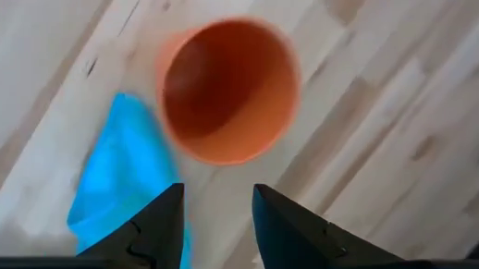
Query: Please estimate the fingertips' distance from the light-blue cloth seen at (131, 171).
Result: 5.8 in.
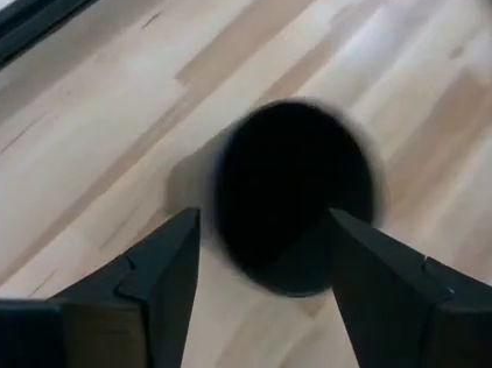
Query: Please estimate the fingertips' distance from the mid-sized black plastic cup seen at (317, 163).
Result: 3.1 in.
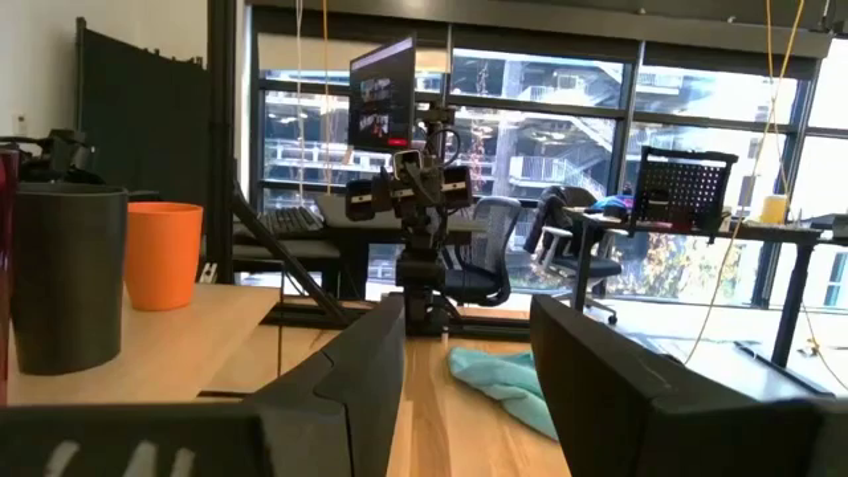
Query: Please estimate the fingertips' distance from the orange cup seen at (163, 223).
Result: 15.9 in.
